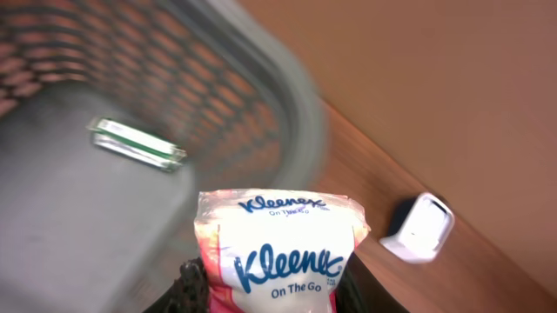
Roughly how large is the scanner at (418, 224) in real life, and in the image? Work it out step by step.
Real size ≈ 14.6 cm
Edge pixels: (401, 259), (433, 195)
Size in pixels = sqrt((433 - 401)^2 + (259 - 195)^2) = 72 px
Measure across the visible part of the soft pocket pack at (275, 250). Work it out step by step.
Real size ≈ 4.0 cm
Edge pixels: (200, 250), (352, 250)
Size in pixels = 352 - 200 = 152 px
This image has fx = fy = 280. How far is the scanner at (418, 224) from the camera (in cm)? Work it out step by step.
Depth = focal length * real size / size in pixels = 280 * 14.6 / 72 = 56.8 cm
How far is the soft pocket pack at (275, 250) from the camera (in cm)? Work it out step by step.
Depth = focal length * real size / size in pixels = 280 * 4.0 / 152 = 7.4 cm
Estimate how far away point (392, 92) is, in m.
0.52
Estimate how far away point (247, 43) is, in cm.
20.1
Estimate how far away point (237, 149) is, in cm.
30.3
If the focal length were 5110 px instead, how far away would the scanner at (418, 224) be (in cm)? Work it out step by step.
Depth = focal length * real size / size in pixels = 5110 * 14.6 / 72 = 1036.2 cm
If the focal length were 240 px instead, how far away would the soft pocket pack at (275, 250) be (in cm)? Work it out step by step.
Depth = focal length * real size / size in pixels = 240 * 4.0 / 152 = 6.3 cm
